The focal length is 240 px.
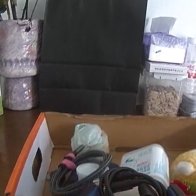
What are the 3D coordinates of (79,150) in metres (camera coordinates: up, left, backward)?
(-0.075, 0.028, -0.342)

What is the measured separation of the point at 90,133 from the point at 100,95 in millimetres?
246

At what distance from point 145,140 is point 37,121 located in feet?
0.651

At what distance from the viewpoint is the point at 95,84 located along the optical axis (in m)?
0.604

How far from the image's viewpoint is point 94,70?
1.953 feet

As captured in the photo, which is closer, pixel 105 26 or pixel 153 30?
pixel 105 26

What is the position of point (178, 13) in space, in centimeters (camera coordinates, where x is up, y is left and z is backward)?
(26.2, -23.1, -65.8)

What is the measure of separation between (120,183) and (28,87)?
0.520 meters

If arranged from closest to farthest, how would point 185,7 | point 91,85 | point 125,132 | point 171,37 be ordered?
point 125,132, point 171,37, point 91,85, point 185,7

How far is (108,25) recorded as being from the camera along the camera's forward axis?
57.0 cm

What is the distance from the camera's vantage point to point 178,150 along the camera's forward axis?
17.25 inches

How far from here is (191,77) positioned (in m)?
0.659

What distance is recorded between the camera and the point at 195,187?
0.883 feet

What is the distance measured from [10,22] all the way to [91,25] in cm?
20.0

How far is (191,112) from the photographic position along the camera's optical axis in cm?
60.0

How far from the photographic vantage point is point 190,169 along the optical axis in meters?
0.281

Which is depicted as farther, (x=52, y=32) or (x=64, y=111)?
(x=64, y=111)
